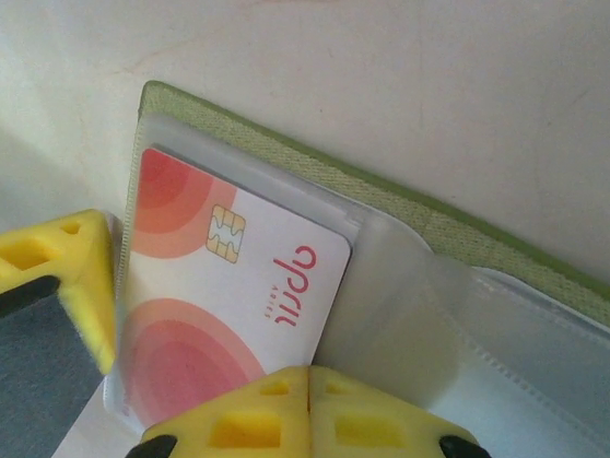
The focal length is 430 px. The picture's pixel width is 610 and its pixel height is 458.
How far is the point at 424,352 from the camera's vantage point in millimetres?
85

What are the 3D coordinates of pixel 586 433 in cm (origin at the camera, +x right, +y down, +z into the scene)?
(4.9, 3.5, 7.4)

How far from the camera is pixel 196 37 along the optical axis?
94 millimetres

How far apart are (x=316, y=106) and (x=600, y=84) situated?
4.7 centimetres

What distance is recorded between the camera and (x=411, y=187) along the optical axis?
8.0 centimetres

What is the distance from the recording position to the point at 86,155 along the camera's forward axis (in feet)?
0.402

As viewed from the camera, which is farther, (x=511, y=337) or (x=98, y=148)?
(x=98, y=148)

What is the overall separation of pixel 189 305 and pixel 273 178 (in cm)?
3.9

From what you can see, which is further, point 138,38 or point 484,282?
point 138,38

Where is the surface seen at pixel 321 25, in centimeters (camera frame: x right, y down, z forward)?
(0.3, -3.8, 8.0)

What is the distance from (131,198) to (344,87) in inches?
2.31

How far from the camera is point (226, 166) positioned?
9.1 cm

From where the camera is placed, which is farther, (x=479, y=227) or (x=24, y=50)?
(x=24, y=50)

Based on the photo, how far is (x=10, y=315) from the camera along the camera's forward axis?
0.077 metres

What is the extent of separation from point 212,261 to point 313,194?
29mm

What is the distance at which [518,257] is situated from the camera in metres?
0.073

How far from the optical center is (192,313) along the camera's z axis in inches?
4.05

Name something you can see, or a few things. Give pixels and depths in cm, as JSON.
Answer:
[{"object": "card holder", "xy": [282, 156], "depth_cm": 9.0}, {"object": "credit card", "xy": [227, 290], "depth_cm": 9.6}]
